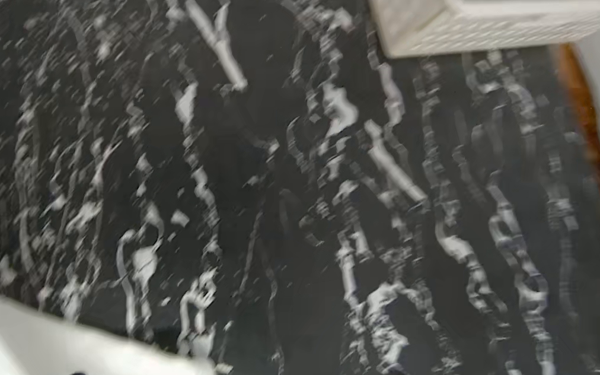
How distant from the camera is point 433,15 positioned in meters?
0.308

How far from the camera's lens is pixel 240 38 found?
1.023 feet

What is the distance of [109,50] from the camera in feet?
0.878

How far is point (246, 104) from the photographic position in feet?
0.991

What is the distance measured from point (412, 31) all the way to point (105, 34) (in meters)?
0.239

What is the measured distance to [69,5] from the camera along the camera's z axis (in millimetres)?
262

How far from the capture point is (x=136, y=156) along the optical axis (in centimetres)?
26.1

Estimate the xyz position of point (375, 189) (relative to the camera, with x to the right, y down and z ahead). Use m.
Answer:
(0.056, 0.001, 0.332)

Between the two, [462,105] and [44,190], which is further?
[462,105]

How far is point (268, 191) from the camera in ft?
0.968

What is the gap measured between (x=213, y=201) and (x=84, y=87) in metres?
0.118

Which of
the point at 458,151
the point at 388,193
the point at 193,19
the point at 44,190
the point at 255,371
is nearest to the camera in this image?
the point at 44,190

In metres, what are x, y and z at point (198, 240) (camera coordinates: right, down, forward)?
(-0.071, 0.034, 0.267)

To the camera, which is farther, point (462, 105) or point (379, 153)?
point (462, 105)

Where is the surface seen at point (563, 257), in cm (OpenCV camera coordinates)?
(22.5, 5.5, 39.3)

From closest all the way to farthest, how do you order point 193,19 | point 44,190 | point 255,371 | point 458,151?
point 44,190 → point 255,371 → point 193,19 → point 458,151

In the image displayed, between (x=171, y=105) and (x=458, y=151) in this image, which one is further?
(x=458, y=151)

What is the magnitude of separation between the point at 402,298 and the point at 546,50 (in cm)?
30.0

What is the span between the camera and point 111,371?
8.91 inches

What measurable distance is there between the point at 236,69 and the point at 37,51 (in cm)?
14.4

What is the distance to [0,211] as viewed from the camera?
8.72 inches

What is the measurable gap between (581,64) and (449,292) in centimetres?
31.3

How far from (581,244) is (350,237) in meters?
0.231
